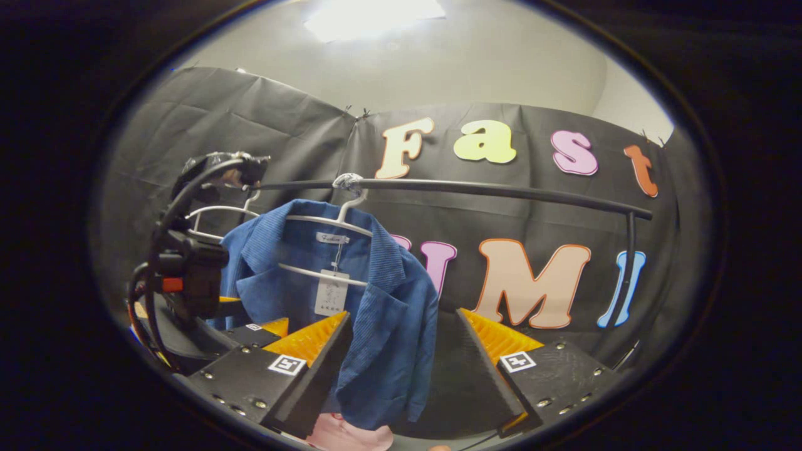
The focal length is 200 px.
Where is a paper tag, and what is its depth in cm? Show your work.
Location: (329, 238)
Edges: (316, 236), (349, 241)
Apparent size = √((349 − 316)² + (241 − 236)²) = 33 px
Actual size ≈ 5.4 cm
Distance = focal length × actual size ÷ apparent size = 200 × 5.4 ÷ 33 = 32.7 cm
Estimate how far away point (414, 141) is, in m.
0.851
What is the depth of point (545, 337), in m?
0.411
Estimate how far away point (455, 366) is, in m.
0.489
